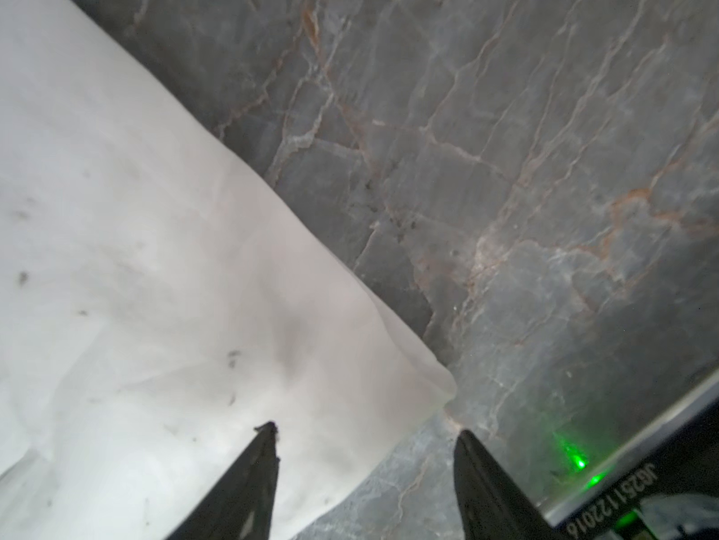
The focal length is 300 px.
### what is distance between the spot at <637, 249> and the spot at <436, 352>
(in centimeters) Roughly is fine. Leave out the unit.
8

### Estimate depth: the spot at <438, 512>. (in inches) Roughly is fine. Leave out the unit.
5

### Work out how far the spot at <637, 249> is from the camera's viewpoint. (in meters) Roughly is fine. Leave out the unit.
0.10

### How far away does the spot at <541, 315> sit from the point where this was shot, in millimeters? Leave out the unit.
111

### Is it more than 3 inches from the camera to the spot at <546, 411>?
yep

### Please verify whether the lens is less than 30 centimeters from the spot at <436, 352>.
yep

